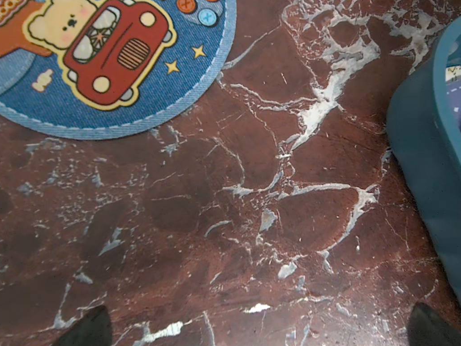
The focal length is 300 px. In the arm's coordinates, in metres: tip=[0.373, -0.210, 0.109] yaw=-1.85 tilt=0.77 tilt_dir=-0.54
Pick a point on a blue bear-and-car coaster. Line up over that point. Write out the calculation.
Blue bear-and-car coaster: at (82, 12)
Where the gripper would land: (221, 276)
Offset right in the image ≈ -0.096 m
Offset up in the image ≈ 0.153 m
Image right, in the arm's axes = (cos(yaw), sin(yaw)) = (cos(-1.85), sin(-1.85)) = (-0.276, -0.961)
Image up, in the arm's axes = (-sin(yaw), cos(yaw)) = (0.961, -0.276)
Move = offset right × image right + offset up × image up = -0.096 × (-0.276, -0.961) + 0.153 × (0.961, -0.276) = (0.174, 0.050) m
New position = tip + move = (0.373, -0.210) + (0.174, 0.050) = (0.547, -0.160) m
Length of the move = √(0.174² + 0.050²) = 0.181 m
Lined up already (within 0.02 m)? 0.181 ≥ 0.02, so no
